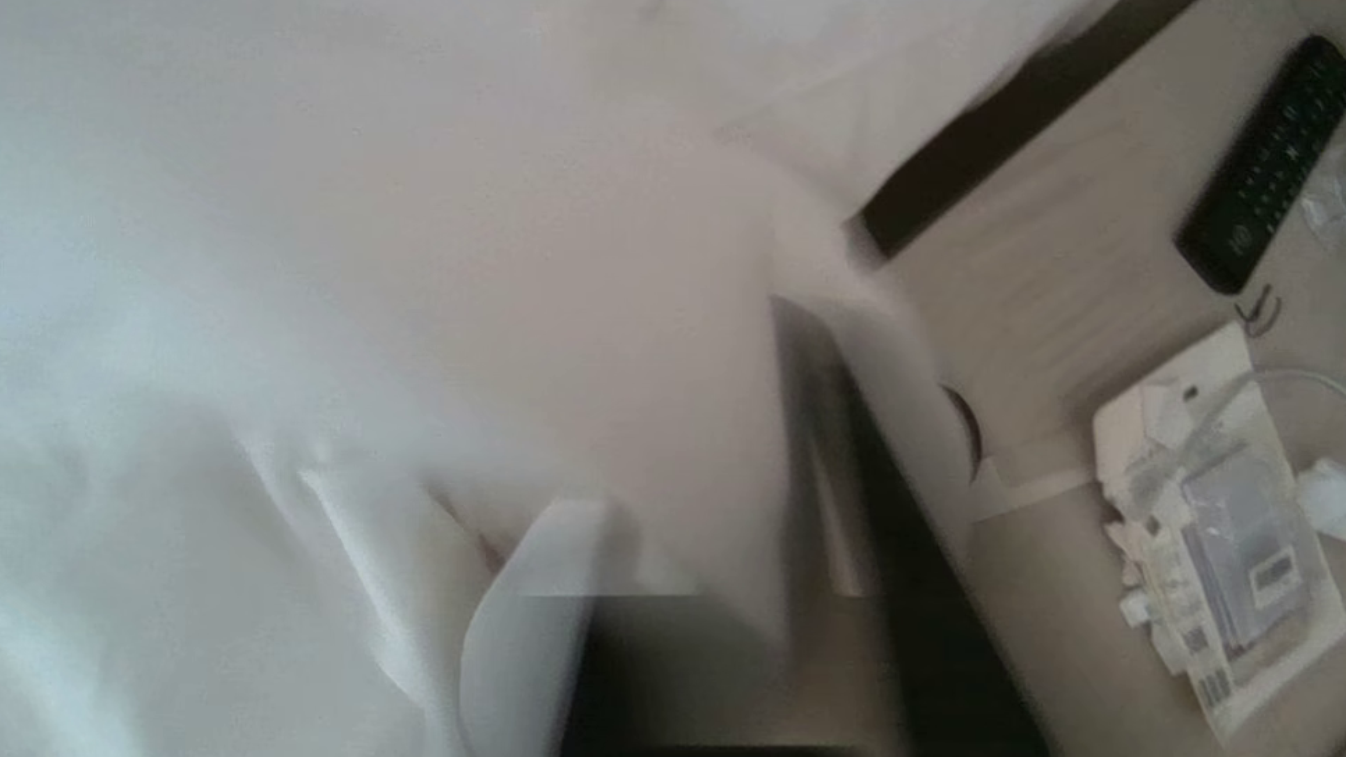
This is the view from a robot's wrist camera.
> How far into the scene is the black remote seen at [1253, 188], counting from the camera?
Estimated at 47.4 cm.
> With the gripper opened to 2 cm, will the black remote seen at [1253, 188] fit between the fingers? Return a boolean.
false
